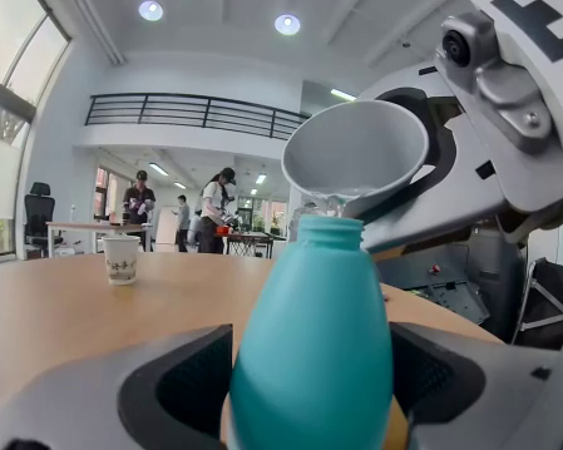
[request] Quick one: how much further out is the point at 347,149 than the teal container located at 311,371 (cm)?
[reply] 6.4 cm
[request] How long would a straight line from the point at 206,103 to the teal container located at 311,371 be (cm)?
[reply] 482.3 cm
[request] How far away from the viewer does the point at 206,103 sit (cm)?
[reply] 367.5 cm
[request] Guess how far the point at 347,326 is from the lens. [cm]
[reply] 5.9 cm
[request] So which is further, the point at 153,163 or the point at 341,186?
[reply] the point at 153,163
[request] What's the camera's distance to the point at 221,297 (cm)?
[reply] 31.8 cm
